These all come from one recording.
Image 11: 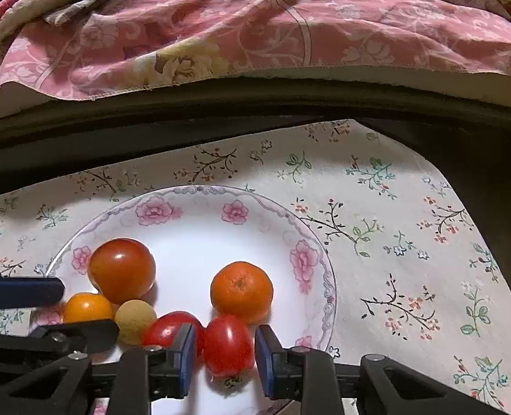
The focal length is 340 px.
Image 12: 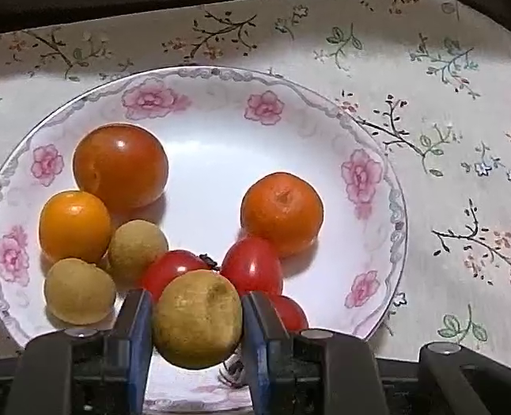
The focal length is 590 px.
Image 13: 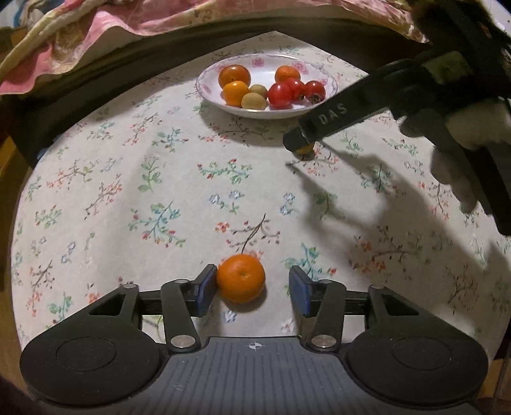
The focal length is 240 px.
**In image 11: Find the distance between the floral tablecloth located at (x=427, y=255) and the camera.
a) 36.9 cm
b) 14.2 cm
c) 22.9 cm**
c

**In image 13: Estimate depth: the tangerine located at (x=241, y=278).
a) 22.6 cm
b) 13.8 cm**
b

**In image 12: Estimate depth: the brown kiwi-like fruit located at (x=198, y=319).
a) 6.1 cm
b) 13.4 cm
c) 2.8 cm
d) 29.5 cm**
b

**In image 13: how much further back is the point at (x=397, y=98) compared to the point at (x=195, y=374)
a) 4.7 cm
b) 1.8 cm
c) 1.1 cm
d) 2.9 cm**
a

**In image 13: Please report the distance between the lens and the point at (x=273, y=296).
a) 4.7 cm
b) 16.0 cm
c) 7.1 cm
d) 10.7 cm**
b

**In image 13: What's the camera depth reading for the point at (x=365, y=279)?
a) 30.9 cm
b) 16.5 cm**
b

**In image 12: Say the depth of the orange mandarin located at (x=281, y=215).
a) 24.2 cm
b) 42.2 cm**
a

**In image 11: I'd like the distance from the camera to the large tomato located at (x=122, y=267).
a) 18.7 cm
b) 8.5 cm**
a

